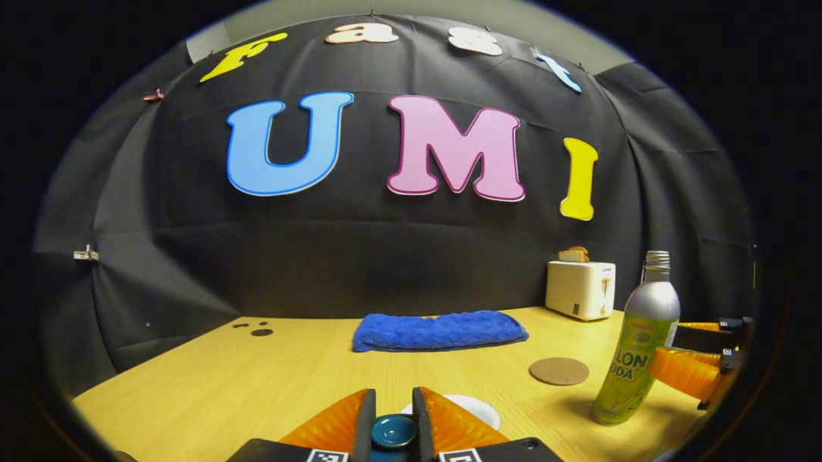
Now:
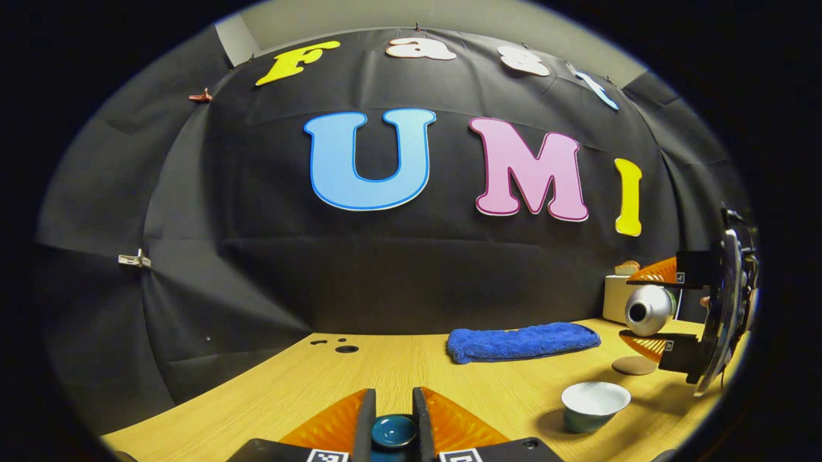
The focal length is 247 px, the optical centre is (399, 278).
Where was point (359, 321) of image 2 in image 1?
[282, 305]
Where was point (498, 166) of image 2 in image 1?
[416, 143]
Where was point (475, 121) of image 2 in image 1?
[395, 99]
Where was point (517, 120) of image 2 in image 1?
[448, 97]
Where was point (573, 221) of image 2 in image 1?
[506, 201]
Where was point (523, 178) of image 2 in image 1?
[445, 155]
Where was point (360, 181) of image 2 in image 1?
[270, 167]
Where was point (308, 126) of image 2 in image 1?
[230, 118]
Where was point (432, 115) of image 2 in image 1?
[350, 97]
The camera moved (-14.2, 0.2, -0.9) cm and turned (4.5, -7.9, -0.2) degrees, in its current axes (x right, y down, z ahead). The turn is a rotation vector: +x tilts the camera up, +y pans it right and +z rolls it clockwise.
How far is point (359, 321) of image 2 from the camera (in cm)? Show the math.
In image 1: (282, 305)
Lens distortion: too large to triangulate
Depth by eye ~ 66.8 cm
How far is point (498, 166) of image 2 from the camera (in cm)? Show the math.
In image 1: (416, 143)
Lens distortion: too large to triangulate
Depth by eye ~ 54.2 cm
